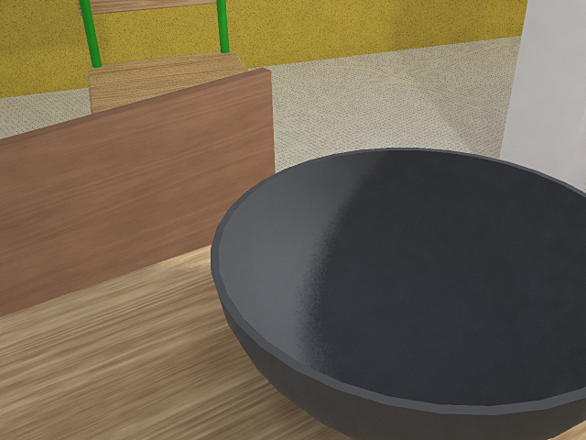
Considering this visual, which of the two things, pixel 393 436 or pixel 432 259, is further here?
pixel 432 259

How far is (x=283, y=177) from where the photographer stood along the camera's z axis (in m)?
0.272

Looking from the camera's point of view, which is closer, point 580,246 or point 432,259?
point 580,246

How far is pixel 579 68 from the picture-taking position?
67.29 inches

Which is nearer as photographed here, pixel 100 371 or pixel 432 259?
pixel 100 371

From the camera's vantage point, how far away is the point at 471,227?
0.289m

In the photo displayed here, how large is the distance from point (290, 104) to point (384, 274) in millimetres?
2472

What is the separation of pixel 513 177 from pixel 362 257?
0.079m

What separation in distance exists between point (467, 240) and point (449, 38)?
3.385m

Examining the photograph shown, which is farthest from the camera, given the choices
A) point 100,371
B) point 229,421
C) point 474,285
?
point 474,285

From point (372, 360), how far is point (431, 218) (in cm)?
8.2

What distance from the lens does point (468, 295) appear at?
0.922 ft

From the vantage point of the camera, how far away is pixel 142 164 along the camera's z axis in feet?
2.510

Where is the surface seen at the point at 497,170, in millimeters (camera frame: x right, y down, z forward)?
(94, -23, 279)

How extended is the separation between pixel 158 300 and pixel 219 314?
0.033 meters

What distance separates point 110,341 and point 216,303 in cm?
5.1

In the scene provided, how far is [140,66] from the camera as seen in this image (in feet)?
5.739

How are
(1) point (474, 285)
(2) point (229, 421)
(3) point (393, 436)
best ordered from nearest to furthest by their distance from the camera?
(3) point (393, 436) → (2) point (229, 421) → (1) point (474, 285)

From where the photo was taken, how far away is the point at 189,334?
0.897 feet

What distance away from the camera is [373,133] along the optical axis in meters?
2.429

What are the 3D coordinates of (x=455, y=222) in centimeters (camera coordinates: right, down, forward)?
(7.9, 0.1, 29.2)

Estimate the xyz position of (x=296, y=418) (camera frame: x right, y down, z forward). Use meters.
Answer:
(0.001, 0.076, 0.233)

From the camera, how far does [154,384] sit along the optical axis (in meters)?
0.248
